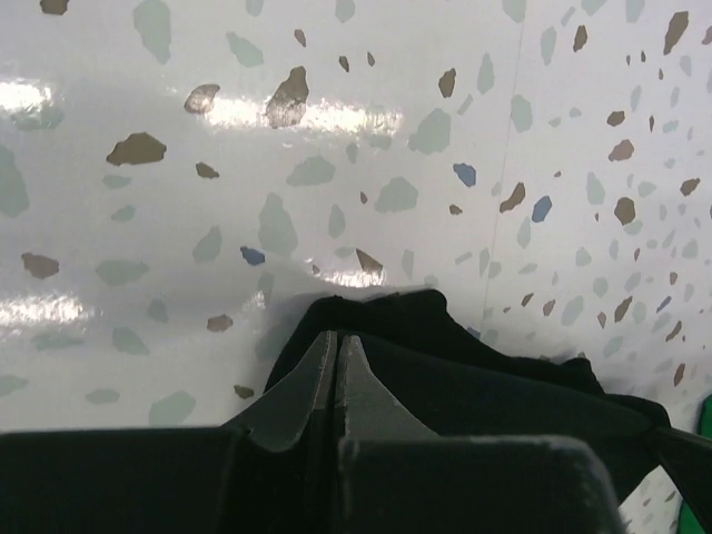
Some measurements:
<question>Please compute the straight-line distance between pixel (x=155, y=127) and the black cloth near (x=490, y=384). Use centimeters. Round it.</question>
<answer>Just about 20 centimeters.</answer>
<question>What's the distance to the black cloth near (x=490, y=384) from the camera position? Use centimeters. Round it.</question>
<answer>Its depth is about 23 centimeters.</answer>
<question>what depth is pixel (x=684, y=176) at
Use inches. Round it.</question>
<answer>11 inches, roughly.</answer>
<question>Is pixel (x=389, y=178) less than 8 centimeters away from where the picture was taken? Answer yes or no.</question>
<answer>No</answer>
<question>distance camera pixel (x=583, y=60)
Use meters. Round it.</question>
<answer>I'd say 0.22 meters.</answer>
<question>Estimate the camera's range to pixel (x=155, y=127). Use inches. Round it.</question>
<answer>6 inches from the camera.</answer>
